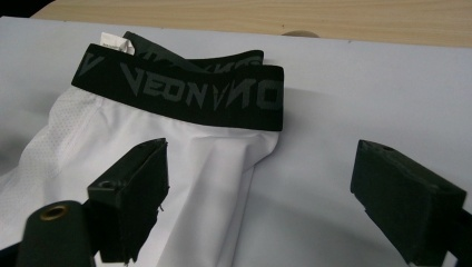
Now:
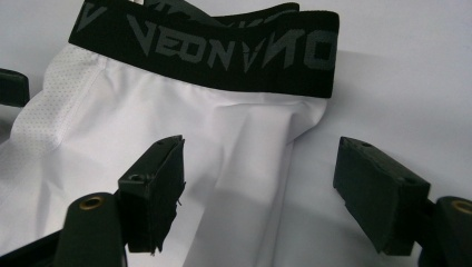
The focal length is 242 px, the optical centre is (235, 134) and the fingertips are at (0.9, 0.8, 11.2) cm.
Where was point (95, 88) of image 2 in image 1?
[92, 123]
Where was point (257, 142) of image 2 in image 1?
[219, 169]
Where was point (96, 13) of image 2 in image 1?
[95, 62]
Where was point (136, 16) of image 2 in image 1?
[127, 63]
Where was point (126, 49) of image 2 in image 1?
[119, 90]
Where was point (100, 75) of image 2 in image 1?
[97, 112]
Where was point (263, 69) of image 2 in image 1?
[226, 109]
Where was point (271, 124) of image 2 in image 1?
[232, 153]
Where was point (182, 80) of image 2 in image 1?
[165, 116]
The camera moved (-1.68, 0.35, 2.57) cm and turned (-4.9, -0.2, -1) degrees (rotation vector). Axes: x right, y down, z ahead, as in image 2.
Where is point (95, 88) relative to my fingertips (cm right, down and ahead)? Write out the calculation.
In image 1: (92, 123)
Lens distortion: small
Without the rotation = (92, 123) rotated by (4.9, 0.2, 1) degrees = (92, 100)
Parallax in y = 100 - 88 = 12 px
Pixels from centre = 100 - 134 = -34 px
Depth = (focal length * move down - pixels from centre * move ahead) / parallax = (242 * 0.35 - (-34) * 2.57) / 12 = (84.7 - (-87.38)) / 12 = 172.08 / 12 = 14.3 cm
Right of the camera = (x - centre x) * depth / focal length = (95 - 235) * 14.3 / 242 = -8.3 cm
Down from the camera = (y - centre y) * depth / focal length = (88 - 134) * 14.3 / 242 = -2.7 cm
Offset = (right, down, depth) - fingertips = (-8.3, -2.7, 14.3) - (0.9, 0.8, 11.2) = (-9.2, -3.5, 3.1) cm
Between the fingers? no
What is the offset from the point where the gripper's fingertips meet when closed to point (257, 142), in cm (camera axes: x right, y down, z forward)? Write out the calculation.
In image 1: (219, 169)
Lens distortion: small
Without the rotation = (219, 169) rotated by (4.9, 0.2, 1) degrees = (220, 148)
Parallax in x = 220 - 257 = -37 px
Pixels from centre = 220 - 235 = -15 px
Depth = (focal length * move right - pixels from centre * move ahead) / parallax = (242 * (-1.68) - (-15) * 2.57) / (-37) = (-406.56 - (-38.55)) / (-37) = -368.01 / (-37) = 9.9 cm
Right of the camera = (x - centre x) * depth / focal length = (257 - 235) * 9.9 / 242 = 0.9 cm
Down from the camera = (y - centre y) * depth / focal length = (142 - 134) * 9.9 / 242 = 0.3 cm
Offset = (right, down, depth) - fingertips = (0.9, 0.3, 9.9) - (0.9, 0.8, 11.2) = (0.0, -0.5, -1.3) cm
Between the fingers? yes
